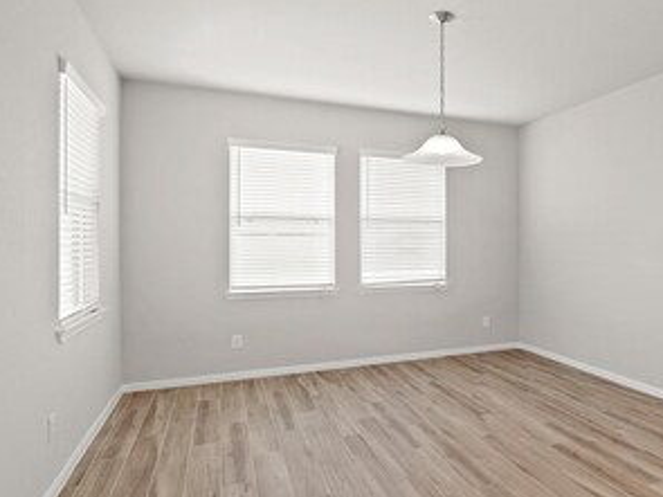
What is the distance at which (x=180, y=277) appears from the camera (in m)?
5.31

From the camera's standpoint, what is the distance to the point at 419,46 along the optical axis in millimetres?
3718

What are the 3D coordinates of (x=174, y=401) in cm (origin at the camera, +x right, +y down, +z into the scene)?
(-119, 126, 482)

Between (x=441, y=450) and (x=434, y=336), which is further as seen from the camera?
(x=434, y=336)

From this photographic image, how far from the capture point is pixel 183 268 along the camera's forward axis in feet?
17.4

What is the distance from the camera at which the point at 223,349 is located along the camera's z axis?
17.6 feet

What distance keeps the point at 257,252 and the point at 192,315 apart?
2.65 ft

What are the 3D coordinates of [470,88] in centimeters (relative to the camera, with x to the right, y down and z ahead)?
(133, -149, 464)

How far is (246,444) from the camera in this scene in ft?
12.1

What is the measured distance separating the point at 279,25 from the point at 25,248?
199 centimetres

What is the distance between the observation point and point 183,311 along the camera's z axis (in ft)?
17.4

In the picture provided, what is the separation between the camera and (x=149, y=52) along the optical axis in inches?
174

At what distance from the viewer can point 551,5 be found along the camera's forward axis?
291 centimetres

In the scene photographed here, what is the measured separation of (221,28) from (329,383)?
310 centimetres

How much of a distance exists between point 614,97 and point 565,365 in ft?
9.11

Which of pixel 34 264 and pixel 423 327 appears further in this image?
pixel 423 327

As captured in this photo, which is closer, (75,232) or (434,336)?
(75,232)

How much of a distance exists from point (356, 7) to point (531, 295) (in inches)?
155

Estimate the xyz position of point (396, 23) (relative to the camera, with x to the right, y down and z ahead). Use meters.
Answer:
(0.46, -1.48, 3.38)

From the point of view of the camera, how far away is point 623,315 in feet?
14.1

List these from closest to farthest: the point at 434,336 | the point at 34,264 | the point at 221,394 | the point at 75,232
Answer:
the point at 34,264 → the point at 75,232 → the point at 221,394 → the point at 434,336

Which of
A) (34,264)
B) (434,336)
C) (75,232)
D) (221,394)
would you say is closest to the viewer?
(34,264)

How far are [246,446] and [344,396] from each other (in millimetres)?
1127
